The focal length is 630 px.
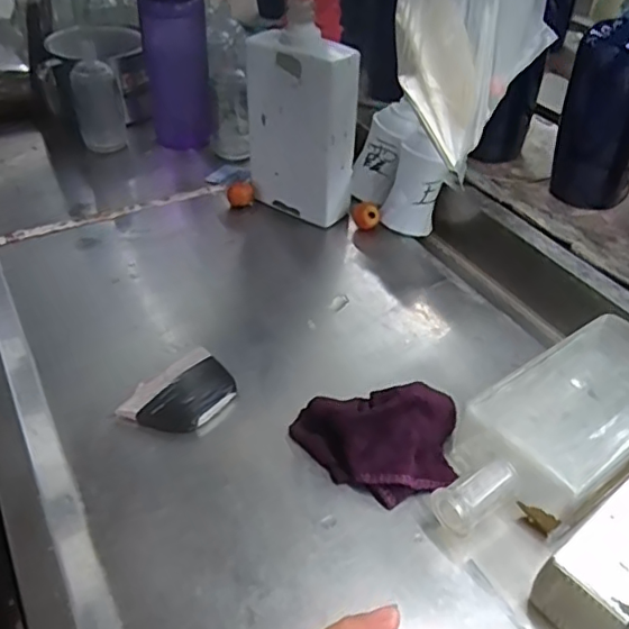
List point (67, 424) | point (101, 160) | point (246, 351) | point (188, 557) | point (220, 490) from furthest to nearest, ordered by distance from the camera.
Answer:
point (101, 160) > point (246, 351) > point (67, 424) > point (220, 490) > point (188, 557)

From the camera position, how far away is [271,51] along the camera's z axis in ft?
1.894

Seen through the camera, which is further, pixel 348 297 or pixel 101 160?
pixel 101 160

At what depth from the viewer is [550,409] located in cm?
41.0

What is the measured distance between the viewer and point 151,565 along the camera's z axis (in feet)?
1.213

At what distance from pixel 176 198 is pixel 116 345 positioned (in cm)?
23.2

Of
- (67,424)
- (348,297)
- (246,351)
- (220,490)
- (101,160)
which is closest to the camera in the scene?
(220,490)

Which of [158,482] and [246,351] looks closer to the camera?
[158,482]

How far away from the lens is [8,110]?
0.824 m

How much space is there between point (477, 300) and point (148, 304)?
0.977ft

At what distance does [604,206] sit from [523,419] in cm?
34.5

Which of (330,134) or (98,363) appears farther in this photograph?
(330,134)

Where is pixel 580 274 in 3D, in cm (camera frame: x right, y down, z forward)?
(22.7, -3.4, 53.8)

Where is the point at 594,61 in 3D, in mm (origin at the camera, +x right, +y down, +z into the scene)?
(259, -234, 584)

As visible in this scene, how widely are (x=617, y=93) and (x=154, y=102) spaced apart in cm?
52.8

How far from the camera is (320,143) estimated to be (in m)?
0.601

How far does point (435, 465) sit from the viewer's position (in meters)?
0.427

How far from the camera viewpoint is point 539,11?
0.491m

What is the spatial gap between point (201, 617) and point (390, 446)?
153mm

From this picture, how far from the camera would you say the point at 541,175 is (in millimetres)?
703

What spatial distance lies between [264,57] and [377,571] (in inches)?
17.73

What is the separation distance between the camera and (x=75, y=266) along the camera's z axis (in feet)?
1.984

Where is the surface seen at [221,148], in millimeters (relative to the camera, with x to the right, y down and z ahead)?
(-113, -203, 772)
